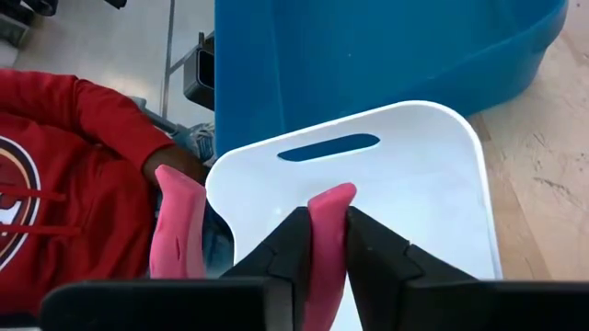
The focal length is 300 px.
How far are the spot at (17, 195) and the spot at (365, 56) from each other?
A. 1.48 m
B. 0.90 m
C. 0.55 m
C
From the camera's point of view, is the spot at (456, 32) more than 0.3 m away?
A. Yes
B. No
B
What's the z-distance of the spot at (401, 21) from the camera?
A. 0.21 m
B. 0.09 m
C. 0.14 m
A
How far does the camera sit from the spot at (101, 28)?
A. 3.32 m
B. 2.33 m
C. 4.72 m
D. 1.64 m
A
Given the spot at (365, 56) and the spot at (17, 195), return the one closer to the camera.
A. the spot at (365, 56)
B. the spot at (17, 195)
A
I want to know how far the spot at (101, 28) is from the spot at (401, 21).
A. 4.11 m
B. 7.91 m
A
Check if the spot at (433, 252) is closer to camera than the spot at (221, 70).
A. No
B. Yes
B
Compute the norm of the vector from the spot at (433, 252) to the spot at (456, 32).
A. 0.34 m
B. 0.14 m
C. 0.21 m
B
